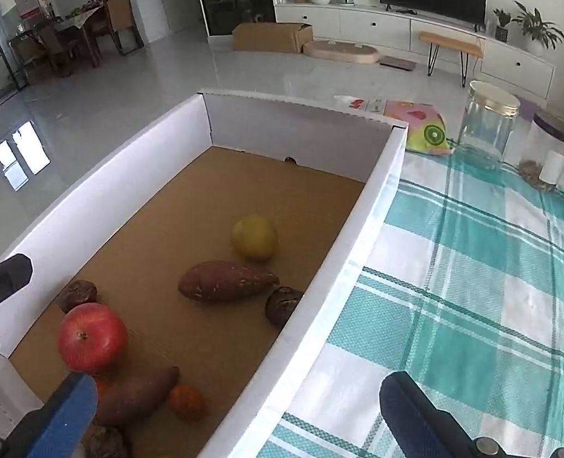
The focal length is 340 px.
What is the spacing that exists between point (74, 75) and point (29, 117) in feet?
3.500

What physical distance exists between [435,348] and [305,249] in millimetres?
174

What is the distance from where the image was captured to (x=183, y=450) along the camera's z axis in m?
0.220

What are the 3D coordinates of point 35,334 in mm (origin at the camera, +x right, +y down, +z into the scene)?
(-283, 115, 296)

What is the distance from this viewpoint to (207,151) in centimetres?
52.0

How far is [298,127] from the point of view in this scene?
43.9cm

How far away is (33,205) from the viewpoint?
56.07 inches

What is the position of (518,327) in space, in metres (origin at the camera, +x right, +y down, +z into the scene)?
(0.264, 0.093, 0.289)

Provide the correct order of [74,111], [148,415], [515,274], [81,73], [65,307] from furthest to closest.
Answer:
[81,73]
[74,111]
[515,274]
[65,307]
[148,415]

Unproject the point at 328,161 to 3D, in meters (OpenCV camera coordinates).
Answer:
(0.064, -0.093, 0.450)

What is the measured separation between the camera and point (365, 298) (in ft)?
1.073

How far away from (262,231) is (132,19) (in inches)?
168.80

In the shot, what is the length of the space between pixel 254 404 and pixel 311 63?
2557 mm

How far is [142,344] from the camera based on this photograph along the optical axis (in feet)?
0.957

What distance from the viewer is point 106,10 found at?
9.462 feet

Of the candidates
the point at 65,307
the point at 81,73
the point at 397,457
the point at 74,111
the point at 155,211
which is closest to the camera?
the point at 397,457

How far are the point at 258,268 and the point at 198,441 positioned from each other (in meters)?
0.168

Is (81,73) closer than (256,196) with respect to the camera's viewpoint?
No

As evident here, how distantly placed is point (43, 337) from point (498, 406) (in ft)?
1.594

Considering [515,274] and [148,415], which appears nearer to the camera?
[148,415]

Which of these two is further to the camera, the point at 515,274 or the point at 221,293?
the point at 515,274

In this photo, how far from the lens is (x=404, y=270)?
349 millimetres

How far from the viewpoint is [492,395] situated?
9.58 inches
